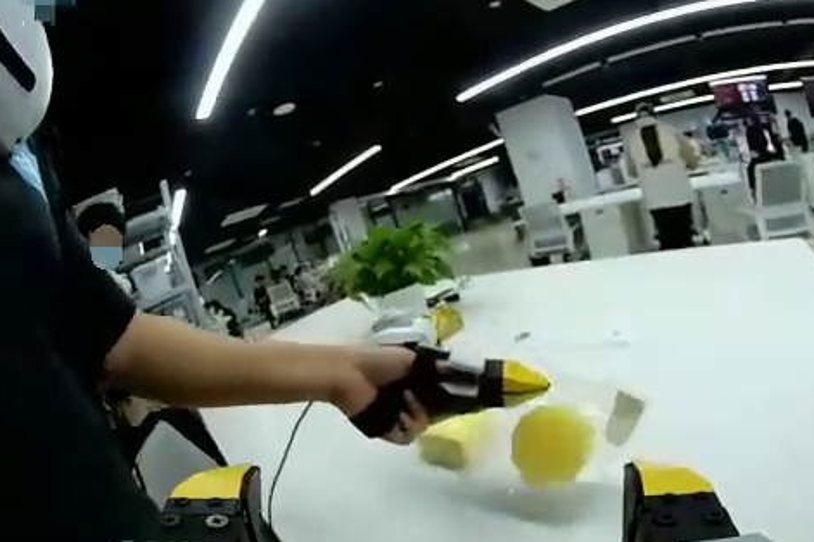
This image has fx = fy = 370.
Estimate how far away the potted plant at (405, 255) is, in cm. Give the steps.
Real span ≈ 28.9 cm
Endpoints: (368, 302), (430, 225)
Span in pixels = sqrt((430 - 368)^2 + (302 - 225)^2) = 99 px
Depth = focal length * real span / span in pixels = 370 * 28.9 / 99 = 108.0 cm
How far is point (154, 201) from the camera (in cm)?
316.6
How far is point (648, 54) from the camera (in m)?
3.633
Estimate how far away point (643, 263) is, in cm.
94.3
